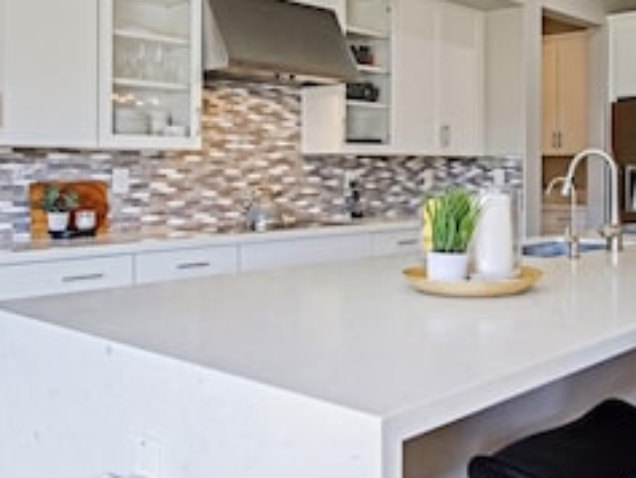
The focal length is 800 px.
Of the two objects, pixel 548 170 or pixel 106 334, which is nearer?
pixel 106 334

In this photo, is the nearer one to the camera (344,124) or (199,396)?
(199,396)

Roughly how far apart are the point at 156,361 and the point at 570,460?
814 mm

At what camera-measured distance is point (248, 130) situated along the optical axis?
15.1ft

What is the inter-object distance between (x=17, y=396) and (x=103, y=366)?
1.10 feet

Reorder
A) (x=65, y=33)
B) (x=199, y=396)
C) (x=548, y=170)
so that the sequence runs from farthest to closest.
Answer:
1. (x=548, y=170)
2. (x=65, y=33)
3. (x=199, y=396)

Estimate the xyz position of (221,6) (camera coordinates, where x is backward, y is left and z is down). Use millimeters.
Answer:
(-4012, 450, -1151)

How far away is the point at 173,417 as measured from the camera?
4.43 ft

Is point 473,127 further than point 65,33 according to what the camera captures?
Yes

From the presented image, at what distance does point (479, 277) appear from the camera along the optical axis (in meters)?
1.99

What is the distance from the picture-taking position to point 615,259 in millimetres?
2568

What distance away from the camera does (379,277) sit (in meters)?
2.24

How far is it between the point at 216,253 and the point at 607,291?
7.42ft

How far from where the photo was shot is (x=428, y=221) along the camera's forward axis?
203 centimetres

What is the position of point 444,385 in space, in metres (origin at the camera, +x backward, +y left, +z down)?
(-1.13, -0.18, 0.20)

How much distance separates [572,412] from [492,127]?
3.89m

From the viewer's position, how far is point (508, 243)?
1.96 metres

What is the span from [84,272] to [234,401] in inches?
92.2

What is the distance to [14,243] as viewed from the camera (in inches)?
145

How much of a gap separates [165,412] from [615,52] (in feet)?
18.6

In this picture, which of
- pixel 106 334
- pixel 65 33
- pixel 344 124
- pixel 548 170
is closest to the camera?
pixel 106 334

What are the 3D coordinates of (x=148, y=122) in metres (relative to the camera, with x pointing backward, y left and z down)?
(-3.99, 0.78, -0.57)

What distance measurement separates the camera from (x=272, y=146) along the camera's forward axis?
15.5 feet
